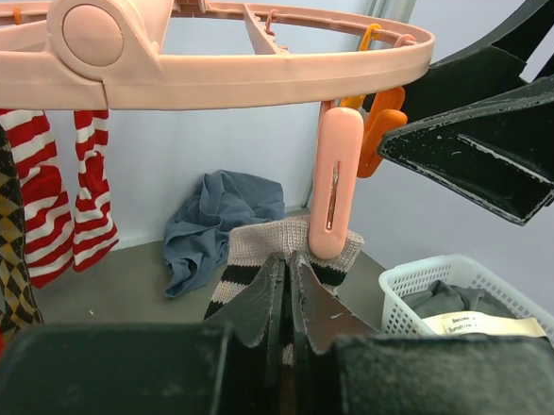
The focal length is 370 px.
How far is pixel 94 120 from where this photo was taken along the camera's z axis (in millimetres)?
400

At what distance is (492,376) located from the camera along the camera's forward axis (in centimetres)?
3.0

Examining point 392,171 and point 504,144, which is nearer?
point 504,144

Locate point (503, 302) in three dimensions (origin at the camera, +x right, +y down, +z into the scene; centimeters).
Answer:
(40.1, 16.8, 63.5)

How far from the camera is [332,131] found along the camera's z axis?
131 mm

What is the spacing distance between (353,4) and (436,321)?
61.1 cm

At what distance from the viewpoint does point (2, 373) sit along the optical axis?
3.2 cm

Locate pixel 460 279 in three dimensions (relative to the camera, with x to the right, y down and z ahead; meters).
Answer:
(0.347, 0.137, 0.685)

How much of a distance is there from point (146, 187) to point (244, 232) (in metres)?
0.527

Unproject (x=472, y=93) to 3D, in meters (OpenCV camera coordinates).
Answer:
(0.106, -0.062, 0.198)

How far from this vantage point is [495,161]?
0.556 feet

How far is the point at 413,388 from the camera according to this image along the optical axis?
0.030 meters

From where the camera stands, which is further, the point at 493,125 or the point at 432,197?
the point at 432,197

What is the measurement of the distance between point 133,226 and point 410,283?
0.494 meters

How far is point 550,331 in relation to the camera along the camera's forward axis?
578mm

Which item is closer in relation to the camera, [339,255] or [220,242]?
[339,255]

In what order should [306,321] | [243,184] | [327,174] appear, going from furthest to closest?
[243,184] → [327,174] → [306,321]

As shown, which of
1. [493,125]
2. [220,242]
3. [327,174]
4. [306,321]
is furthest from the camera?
[220,242]

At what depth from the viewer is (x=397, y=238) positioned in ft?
2.649

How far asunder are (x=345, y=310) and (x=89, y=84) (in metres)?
0.092

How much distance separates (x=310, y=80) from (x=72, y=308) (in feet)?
1.679

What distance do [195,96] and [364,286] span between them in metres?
0.657

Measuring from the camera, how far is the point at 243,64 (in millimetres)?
113
